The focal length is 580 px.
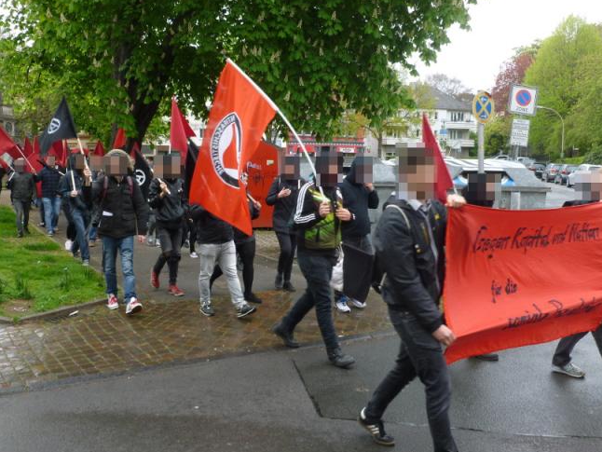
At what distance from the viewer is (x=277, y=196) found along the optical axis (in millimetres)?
7564

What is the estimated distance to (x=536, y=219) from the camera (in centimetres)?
457

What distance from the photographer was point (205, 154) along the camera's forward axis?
5565 millimetres

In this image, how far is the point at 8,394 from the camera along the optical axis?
473 cm

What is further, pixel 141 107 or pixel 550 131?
pixel 550 131

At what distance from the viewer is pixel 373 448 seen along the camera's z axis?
3.88 meters

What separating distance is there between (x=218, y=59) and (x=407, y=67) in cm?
434

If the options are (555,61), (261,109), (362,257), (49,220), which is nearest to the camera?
(362,257)

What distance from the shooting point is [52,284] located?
794 cm

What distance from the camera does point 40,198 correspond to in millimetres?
14356

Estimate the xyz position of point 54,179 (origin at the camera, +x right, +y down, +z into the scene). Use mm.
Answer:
(-5602, -1058, 13075)

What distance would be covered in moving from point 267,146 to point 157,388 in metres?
9.75

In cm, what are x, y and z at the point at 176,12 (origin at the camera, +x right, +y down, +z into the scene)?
(-243, -416, 1120)

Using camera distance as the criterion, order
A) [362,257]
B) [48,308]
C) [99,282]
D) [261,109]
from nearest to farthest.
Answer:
[362,257] < [261,109] < [48,308] < [99,282]

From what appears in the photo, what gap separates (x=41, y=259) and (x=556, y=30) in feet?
217

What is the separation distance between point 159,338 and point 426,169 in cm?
374

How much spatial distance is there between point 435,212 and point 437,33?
9.04 metres

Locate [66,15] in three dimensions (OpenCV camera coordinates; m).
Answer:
(-4.55, -4.09, 11.08)

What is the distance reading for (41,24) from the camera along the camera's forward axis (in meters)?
11.2

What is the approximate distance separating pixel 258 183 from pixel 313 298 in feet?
28.4

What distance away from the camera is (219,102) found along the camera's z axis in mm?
5411

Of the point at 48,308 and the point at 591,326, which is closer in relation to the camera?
the point at 591,326
